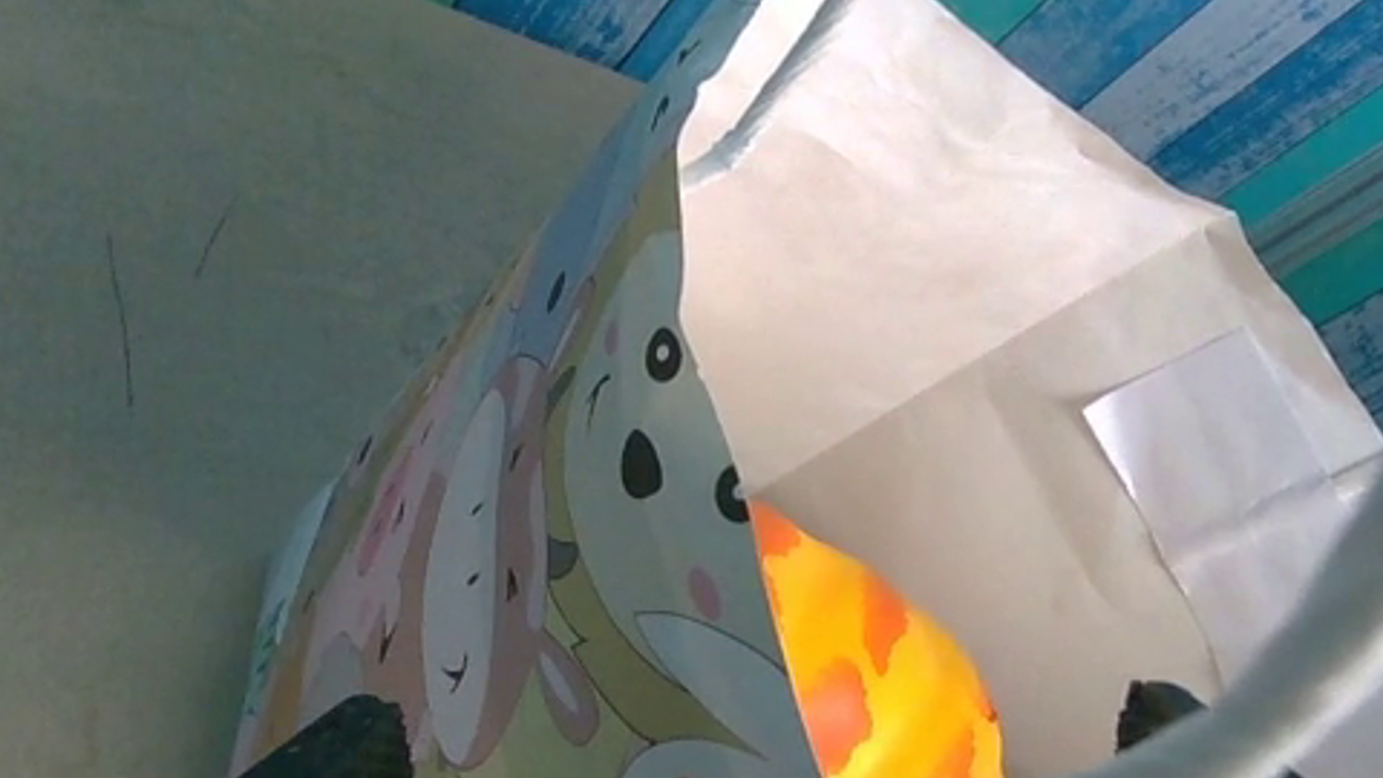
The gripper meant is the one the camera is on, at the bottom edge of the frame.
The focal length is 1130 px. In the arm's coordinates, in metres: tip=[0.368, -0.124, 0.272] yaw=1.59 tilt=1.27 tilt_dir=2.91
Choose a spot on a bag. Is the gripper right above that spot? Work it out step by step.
Bag: pixel (1015, 370)
Spot straight below the gripper: (729, 765)
Offset right in the image ≈ 0.114 m
Offset up in the image ≈ 0.133 m
Image right, in the arm's axes = (cos(yaw), sin(yaw)) = (cos(1.59), sin(1.59)) = (-0.019, 1.000)
Image up, in the arm's axes = (-sin(yaw), cos(yaw)) = (-1.000, -0.019)
Move = offset right × image right + offset up × image up = 0.114 × (-0.019, 1.000) + 0.133 × (-1.000, -0.019) = (-0.135, 0.111) m
Target = tip + move = (0.368, -0.124) + (-0.135, 0.111) = (0.233, -0.013) m
Length of the move = √((-0.135)² + 0.111²) = 0.175 m
Lined up (within 0.02 m)? 0.175 ≥ 0.02, so no
